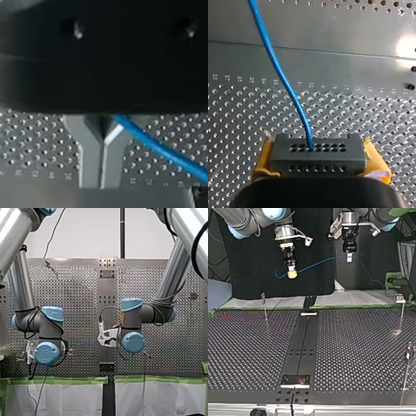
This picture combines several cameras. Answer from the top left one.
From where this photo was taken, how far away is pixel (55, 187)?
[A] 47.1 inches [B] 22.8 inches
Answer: [B]
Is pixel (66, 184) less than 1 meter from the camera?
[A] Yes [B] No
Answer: [A]
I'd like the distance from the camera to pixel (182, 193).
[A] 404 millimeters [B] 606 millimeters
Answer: [B]
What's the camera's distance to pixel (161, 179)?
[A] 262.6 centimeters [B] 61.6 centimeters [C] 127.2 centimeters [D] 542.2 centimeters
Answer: [B]
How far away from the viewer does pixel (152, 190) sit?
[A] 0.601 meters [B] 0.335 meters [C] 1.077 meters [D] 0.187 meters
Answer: [A]
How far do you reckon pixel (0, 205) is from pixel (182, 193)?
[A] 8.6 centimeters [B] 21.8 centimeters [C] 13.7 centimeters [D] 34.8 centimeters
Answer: [B]
